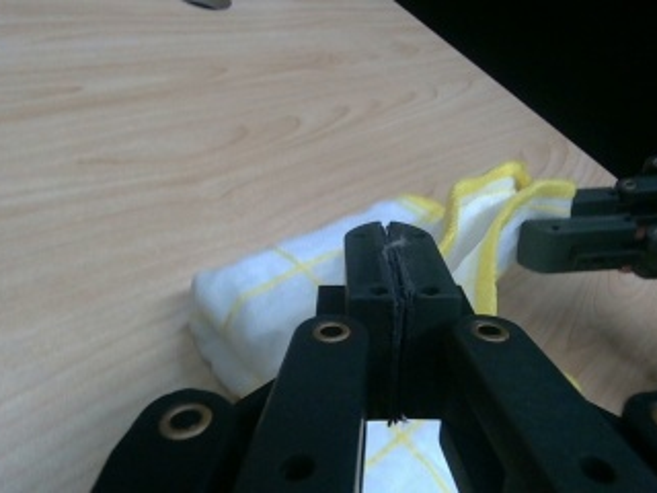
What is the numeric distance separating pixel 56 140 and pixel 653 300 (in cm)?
38.9

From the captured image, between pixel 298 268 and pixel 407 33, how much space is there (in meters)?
0.392

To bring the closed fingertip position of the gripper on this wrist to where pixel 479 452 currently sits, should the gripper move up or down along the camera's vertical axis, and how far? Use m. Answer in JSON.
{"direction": "down", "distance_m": 0.025}

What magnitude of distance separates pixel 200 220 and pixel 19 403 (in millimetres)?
105

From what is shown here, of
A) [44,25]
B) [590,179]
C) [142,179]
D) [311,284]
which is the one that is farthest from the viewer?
[590,179]

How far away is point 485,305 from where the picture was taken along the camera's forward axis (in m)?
0.137

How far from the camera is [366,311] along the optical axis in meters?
0.079

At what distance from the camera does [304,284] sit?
0.553 ft

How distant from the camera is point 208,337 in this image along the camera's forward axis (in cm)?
17.5

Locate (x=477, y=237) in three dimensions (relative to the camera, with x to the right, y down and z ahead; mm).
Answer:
(54, -3, 158)

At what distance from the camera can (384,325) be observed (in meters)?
0.079

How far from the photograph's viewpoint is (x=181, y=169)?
24.1 cm

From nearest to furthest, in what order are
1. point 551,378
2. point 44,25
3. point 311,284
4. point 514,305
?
point 551,378, point 311,284, point 514,305, point 44,25

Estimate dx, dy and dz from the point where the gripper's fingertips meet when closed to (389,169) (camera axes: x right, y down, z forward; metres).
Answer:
(0.028, -0.059, 0.191)

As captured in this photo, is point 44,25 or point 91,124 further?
point 44,25

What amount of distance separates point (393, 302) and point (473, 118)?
0.361 m

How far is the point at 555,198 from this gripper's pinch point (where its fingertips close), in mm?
99

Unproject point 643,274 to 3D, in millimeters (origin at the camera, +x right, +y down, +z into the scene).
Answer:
(120, 11, 164)

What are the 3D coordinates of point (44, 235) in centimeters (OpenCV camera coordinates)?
(-12.1, -0.5, 19.1)

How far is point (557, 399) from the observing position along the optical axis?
0.057 m

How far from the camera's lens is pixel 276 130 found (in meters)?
0.289

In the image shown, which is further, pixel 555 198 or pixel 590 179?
pixel 590 179

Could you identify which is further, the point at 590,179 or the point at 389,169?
the point at 590,179

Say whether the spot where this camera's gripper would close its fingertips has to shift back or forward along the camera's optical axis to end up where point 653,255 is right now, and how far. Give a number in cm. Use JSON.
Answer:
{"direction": "forward", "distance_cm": 4.4}

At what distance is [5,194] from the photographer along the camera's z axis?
7.78 inches

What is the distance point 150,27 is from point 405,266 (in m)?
0.315
